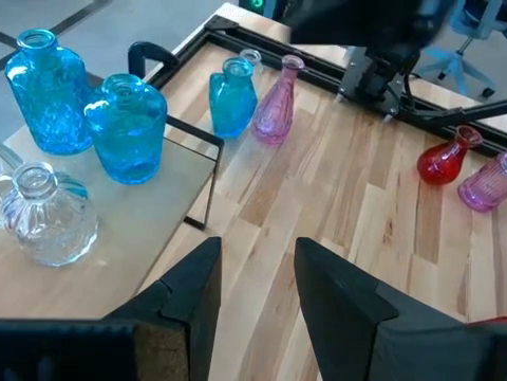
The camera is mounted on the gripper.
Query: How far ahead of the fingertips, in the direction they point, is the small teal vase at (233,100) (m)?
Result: Close to 0.444 metres.
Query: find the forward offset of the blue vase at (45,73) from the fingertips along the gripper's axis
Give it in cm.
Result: 20.1 centimetres ahead.
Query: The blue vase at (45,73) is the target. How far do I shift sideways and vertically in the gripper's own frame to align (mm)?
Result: It's 165 millimetres left and 53 millimetres up.
